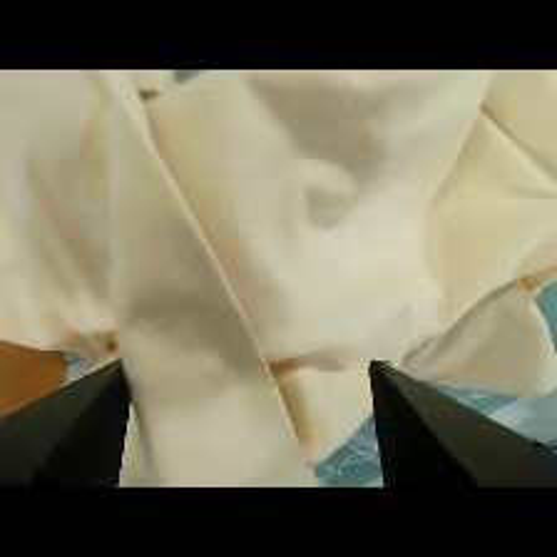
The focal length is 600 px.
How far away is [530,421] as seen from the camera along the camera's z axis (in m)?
0.415

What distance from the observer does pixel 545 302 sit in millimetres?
405

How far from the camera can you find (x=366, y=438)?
334mm

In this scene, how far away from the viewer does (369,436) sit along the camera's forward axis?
0.334m

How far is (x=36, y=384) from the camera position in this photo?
23.8 cm

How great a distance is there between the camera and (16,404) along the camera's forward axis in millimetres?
235
